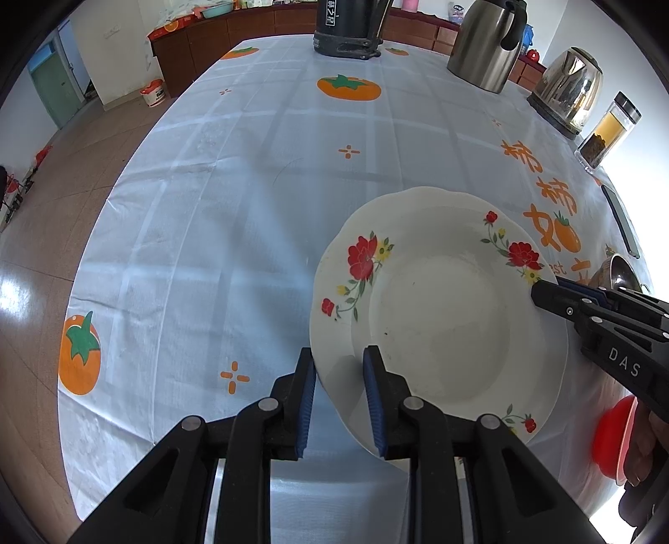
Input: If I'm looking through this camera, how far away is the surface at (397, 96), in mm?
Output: 276 mm
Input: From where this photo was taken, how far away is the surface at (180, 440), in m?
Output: 0.056 m
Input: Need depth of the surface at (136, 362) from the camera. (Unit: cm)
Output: 14.7 cm
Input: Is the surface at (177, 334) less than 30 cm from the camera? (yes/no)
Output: Yes
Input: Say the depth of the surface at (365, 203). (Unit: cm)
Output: 20.2 cm
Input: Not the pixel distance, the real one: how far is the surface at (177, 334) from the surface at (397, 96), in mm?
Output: 376 mm
